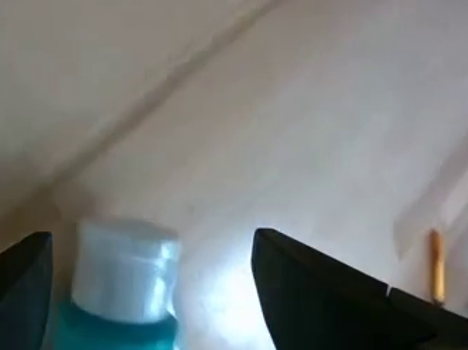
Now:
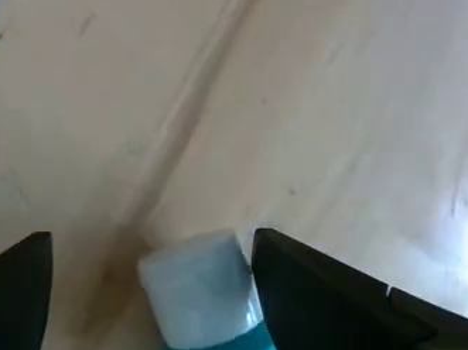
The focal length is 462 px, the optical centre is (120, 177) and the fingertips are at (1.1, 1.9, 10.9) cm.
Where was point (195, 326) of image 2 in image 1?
[107, 299]
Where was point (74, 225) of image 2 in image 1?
out of view
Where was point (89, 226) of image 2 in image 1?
[13, 171]
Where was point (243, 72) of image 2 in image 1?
[206, 88]
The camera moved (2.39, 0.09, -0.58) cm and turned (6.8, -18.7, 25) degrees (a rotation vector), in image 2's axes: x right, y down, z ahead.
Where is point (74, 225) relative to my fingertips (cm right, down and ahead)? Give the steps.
Match in image 1: out of view, so can't triangulate
Depth by eye ≈ 12.5 cm
Right of the camera = (x - centre x) * depth / focal length = (74 - 120) * 12.5 / 462 = -1.2 cm
Down from the camera = (y - centre y) * depth / focal length = (225 - 177) * 12.5 / 462 = 1.3 cm
Offset = (right, down, depth) - fingertips = (-1.2, 1.3, 12.5) - (1.1, 1.9, 10.9) = (-2.3, -0.6, 1.6) cm
Would the fingertips close on that exact spot? no
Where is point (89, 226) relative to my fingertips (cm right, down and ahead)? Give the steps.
Match in image 1: (13, 171)
Lens distortion: small
Without the rotation = (13, 171) rotated by (-6.8, 18.7, -25) degrees = (180, 237)
Parallax in x = 180 - 89 = 91 px
Pixels from centre = 180 - 120 = 60 px
Depth = (focal length * move right - pixels from centre * move ahead) / parallax = (462 * 2.39 - 60 * (-0.58)) / 91 = (1104.18 - (-34.8)) / 91 = 1138.98 / 91 = 12.5 cm
Right of the camera = (x - centre x) * depth / focal length = (89 - 120) * 12.5 / 462 = -0.8 cm
Down from the camera = (y - centre y) * depth / focal length = (226 - 177) * 12.5 / 462 = 1.3 cm
Offset = (right, down, depth) - fingertips = (-0.8, 1.3, 12.5) - (1.1, 1.9, 10.9) = (-1.9, -0.6, 1.6) cm
Would the fingertips close on that exact spot? no
